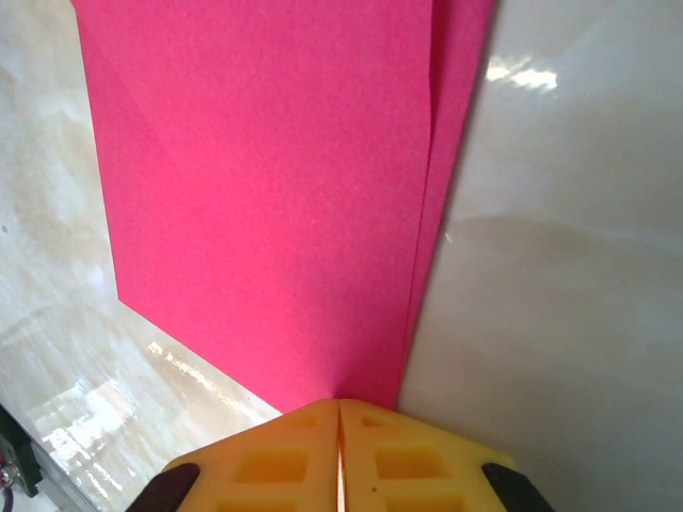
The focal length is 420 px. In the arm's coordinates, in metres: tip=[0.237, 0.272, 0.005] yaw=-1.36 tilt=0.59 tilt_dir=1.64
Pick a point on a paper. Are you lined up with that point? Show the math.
Paper: at (267, 192)
Where the gripper would land: (344, 419)
Offset right in the image ≈ -0.016 m
Offset up in the image ≈ 0.050 m
Image right, in the arm's axes = (cos(yaw), sin(yaw)) = (cos(-1.36), sin(-1.36)) = (0.209, -0.978)
Image up, in the arm's axes = (-sin(yaw), cos(yaw)) = (0.978, 0.209)
Move = offset right × image right + offset up × image up = -0.016 × (0.209, -0.978) + 0.050 × (0.978, 0.209) = (0.046, 0.026) m
Target = tip + move = (0.237, 0.272) + (0.046, 0.026) = (0.283, 0.298) m
Length of the move = √(0.046² + 0.026²) = 0.053 m
Lined up (within 0.02 m)? 0.053 ≥ 0.02, so no
